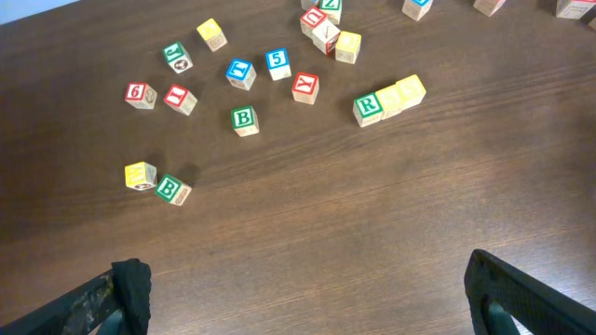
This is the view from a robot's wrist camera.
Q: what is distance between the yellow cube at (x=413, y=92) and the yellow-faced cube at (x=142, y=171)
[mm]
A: 382
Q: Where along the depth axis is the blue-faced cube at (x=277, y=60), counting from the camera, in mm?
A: 435
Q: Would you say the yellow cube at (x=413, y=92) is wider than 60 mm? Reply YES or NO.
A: NO
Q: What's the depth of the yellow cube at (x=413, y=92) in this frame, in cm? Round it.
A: 40
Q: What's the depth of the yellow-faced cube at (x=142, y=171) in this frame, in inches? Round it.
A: 16
